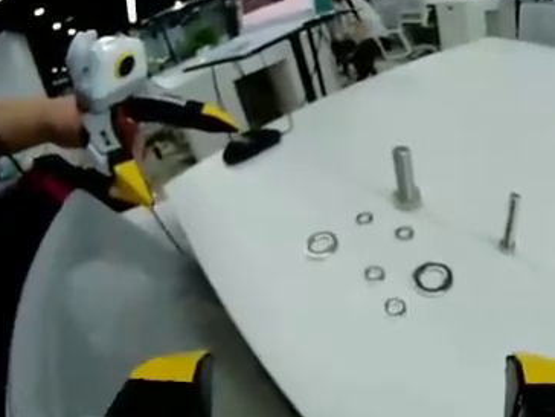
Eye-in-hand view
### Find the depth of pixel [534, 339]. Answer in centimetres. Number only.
16.3

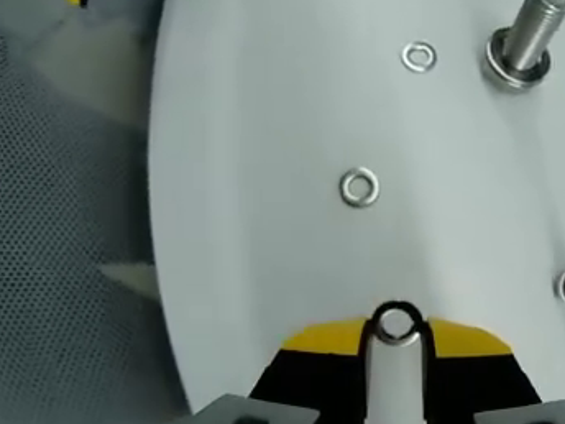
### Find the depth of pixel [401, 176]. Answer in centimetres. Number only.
16.0

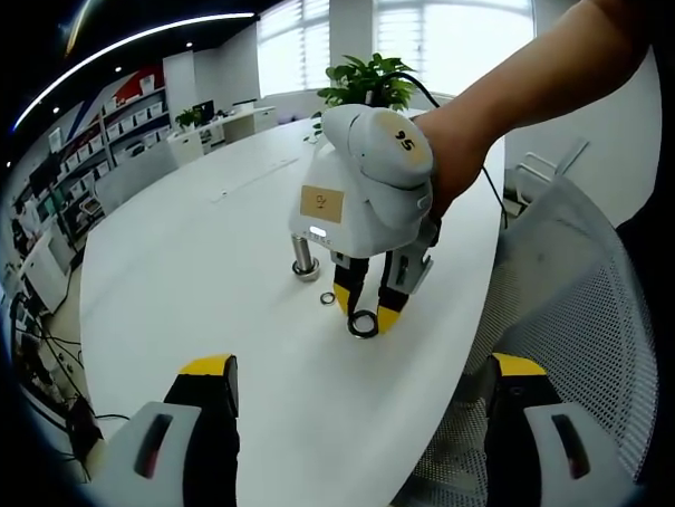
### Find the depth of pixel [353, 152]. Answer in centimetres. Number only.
8.6

